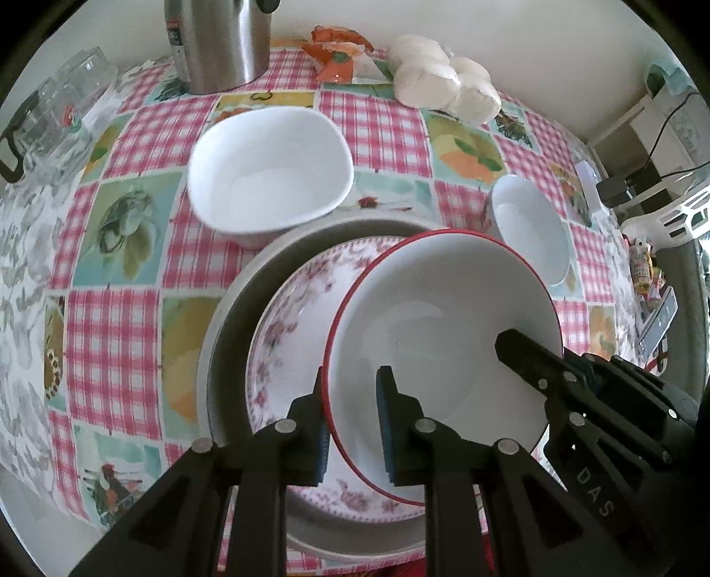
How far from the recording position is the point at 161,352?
0.565 feet

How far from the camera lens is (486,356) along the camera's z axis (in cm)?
14.1

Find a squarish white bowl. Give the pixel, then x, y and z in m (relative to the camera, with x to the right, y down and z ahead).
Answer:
[270,177], at (-0.074, -0.113, 0.215)

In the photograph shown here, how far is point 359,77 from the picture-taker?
245 mm

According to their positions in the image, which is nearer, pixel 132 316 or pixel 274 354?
pixel 274 354

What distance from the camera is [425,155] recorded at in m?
0.257

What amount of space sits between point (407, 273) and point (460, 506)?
0.325ft

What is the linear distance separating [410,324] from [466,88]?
0.993 ft

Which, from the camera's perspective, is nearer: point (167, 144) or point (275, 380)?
point (275, 380)

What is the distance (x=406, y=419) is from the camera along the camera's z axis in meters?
0.083

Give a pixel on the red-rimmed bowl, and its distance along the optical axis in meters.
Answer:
(443, 337), 0.147 meters

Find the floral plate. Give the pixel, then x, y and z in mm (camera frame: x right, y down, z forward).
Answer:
(292, 320), at (-36, 9, 157)

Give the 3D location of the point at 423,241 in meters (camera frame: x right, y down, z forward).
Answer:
(0.029, -0.027, 0.109)

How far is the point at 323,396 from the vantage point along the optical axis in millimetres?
90

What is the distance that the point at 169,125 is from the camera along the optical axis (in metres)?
0.203

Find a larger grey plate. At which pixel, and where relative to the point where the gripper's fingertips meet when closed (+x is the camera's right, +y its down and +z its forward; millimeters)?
[231, 310], offset (-64, -32, 2)

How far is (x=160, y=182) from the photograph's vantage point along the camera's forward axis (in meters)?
0.193

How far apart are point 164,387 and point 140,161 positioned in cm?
23.2

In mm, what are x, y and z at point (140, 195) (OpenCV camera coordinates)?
(-207, -107, 186)

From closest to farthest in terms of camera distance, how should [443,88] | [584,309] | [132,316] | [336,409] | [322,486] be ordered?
1. [336,409]
2. [322,486]
3. [132,316]
4. [443,88]
5. [584,309]

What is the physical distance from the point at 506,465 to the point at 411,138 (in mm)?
305
